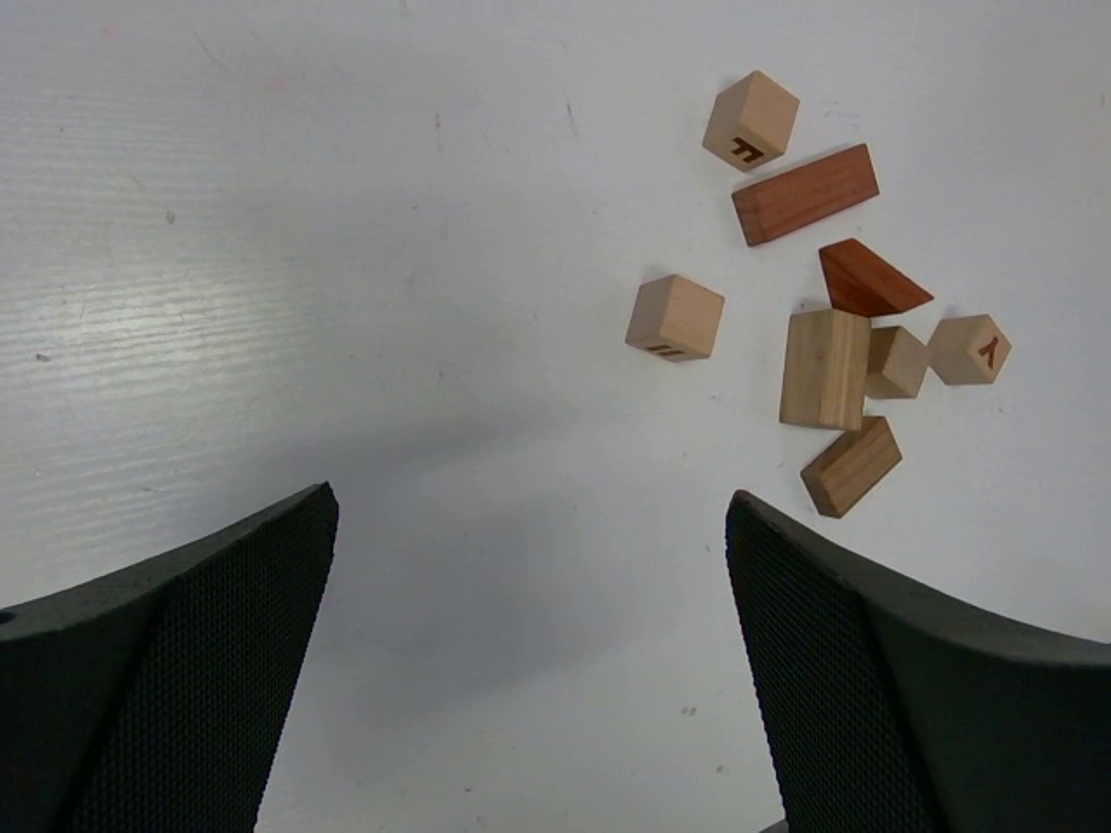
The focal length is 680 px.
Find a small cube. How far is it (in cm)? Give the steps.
Pixel: (677, 313)
Edge pixels: (634, 307), (718, 329)
Size in pixels = √((718 - 634)² + (329 - 307)²) = 87 px
Actual size ≈ 4.0 cm
Distance from the camera = focal length × actual size / size in pixels = 680 × 4.0 / 87 = 31.3 cm
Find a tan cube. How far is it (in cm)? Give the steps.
Pixel: (969, 347)
Edge pixels: (966, 318), (974, 383)
Size in pixels = √((974 - 966)² + (383 - 318)²) = 65 px
Actual size ≈ 3.9 cm
Distance from the camera = focal length × actual size / size in pixels = 680 × 3.9 / 65 = 40.8 cm
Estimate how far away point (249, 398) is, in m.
0.257
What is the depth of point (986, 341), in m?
0.393
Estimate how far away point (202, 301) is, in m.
0.250
